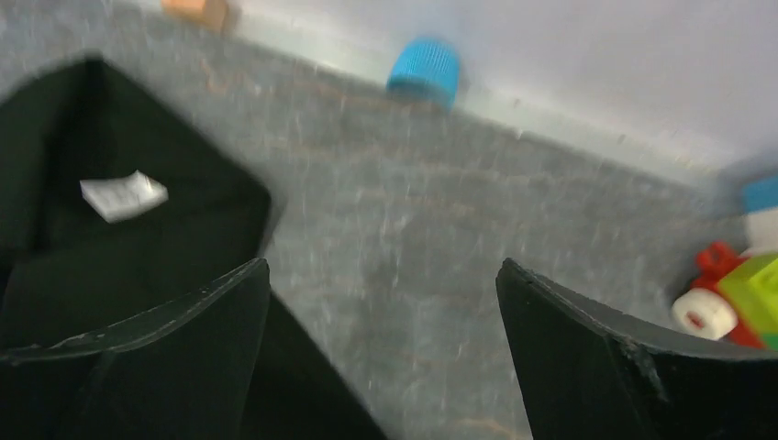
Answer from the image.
how long the white label is (centimeters)? Answer in JSON.
Answer:
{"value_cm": 4.1}
